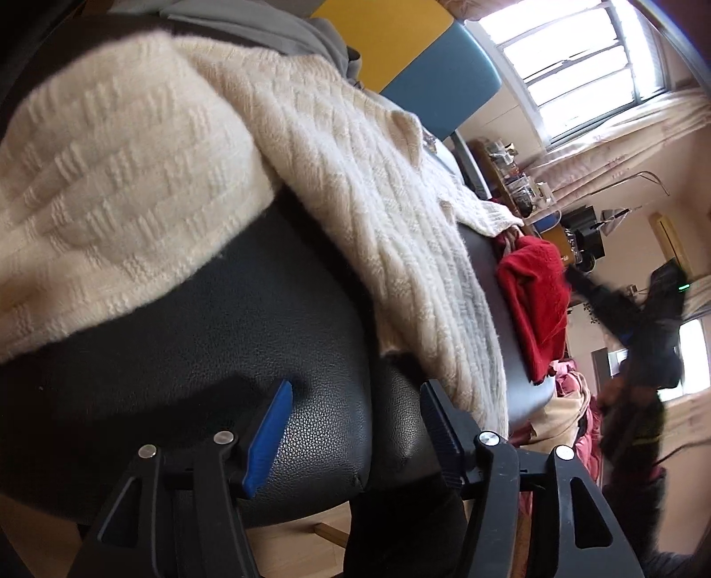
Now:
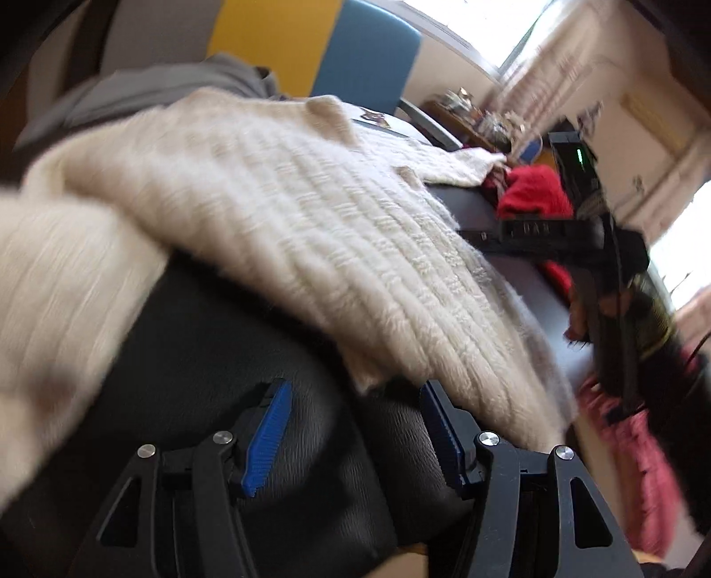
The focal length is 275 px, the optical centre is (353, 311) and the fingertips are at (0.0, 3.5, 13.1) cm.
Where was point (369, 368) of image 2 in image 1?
[395, 339]
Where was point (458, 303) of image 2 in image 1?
[461, 319]
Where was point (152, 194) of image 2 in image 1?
[292, 142]
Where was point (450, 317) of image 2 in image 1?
[456, 326]
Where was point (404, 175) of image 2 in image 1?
[444, 209]
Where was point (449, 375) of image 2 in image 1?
[444, 363]
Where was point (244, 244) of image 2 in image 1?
[352, 220]
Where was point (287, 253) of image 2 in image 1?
[377, 240]
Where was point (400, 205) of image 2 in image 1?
[445, 236]
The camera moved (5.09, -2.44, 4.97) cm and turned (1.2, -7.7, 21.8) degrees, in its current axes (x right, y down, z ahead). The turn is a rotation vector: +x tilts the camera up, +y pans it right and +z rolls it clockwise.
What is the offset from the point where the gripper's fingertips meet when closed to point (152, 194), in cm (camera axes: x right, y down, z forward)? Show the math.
Match in image 1: (292, 142)
Lens distortion: too large to triangulate
Estimated depth ≈ 11.9 cm
Right of the camera ≈ -12.0 cm
Down from the camera ≈ -6.9 cm
From the fingertips = (right, down, depth) − fingertips = (-12.0, -6.9, 11.9) − (0.0, 3.5, 13.1) = (-12.0, -10.4, -1.2) cm
If I closed now, would that point be between the fingertips? no
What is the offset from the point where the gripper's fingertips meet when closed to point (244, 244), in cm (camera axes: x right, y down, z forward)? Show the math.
Match in image 1: (352, 220)
Lens distortion: small
With the camera's turn undone = (352, 220) rotated by (-1.2, 7.7, -21.8) degrees = (356, 226)
Disparity in x = 356 − 244 = 112 px
Pixels from centre = 356 − 353 = 3 px
Depth = (focal length × move right − pixels from centre × move ahead) / disparity = (275 × 5.09 − 3 × 4.97) / 112 = (1399.75 − 14.91) / 112 = 1384.84 / 112 = 12.4 cm
Right of the camera ≈ -5.3 cm
Down from the camera ≈ -3.3 cm
From the fingertips = (right, down, depth) − fingertips = (-5.3, -3.3, 12.4) − (0.0, 3.5, 13.1) = (-5.3, -6.8, -0.7) cm
If I closed now, would that point be between the fingertips? no
